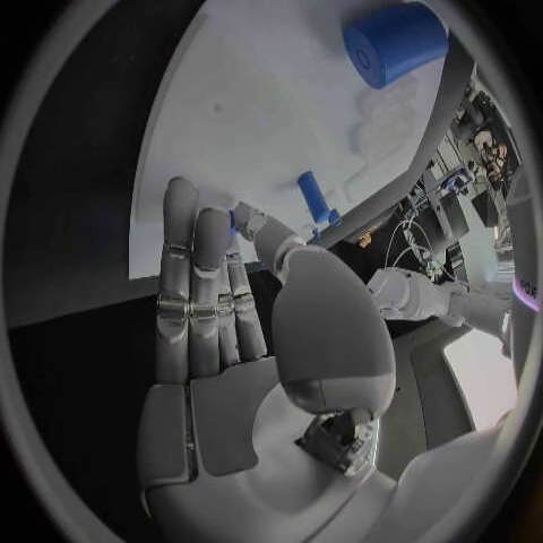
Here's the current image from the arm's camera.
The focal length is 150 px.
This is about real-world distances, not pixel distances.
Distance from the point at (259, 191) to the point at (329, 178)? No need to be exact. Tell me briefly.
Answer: Roughly 95 millimetres.
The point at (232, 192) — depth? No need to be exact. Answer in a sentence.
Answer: That's 122 millimetres.
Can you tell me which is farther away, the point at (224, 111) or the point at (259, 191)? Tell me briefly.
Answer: the point at (259, 191)
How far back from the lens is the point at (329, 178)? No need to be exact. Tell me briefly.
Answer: 167 millimetres from the camera.
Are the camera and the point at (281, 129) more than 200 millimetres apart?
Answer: No
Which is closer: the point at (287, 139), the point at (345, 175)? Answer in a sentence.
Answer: The point at (287, 139) is in front.
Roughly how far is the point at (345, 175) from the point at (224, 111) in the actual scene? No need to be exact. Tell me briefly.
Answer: Around 174 millimetres, point to point.
